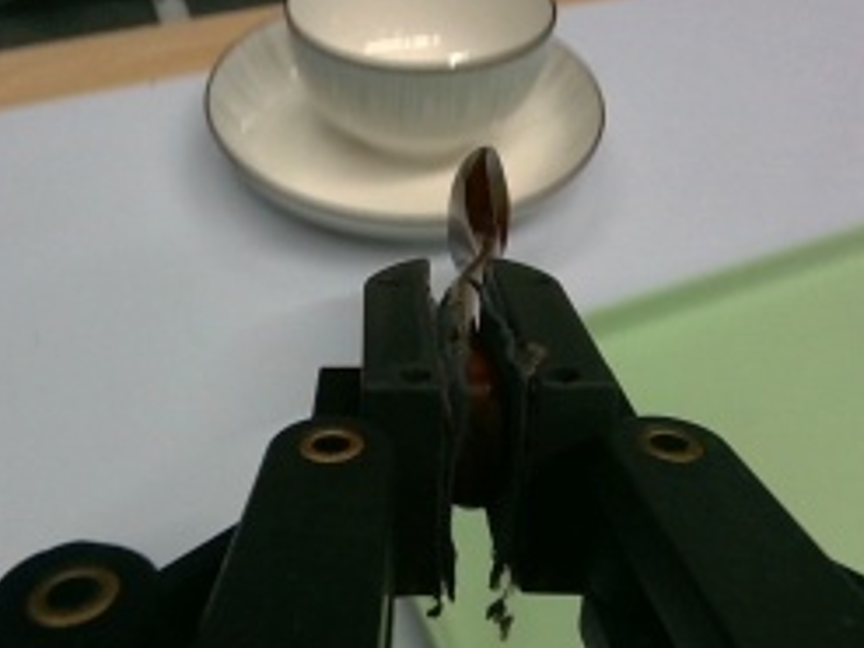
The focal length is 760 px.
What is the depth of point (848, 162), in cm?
37.5
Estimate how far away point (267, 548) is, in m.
0.060
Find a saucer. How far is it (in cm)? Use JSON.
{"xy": [372, 180], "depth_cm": 34.2}
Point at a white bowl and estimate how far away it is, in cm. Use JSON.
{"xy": [418, 19], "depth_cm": 36.4}
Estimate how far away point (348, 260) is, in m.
0.319
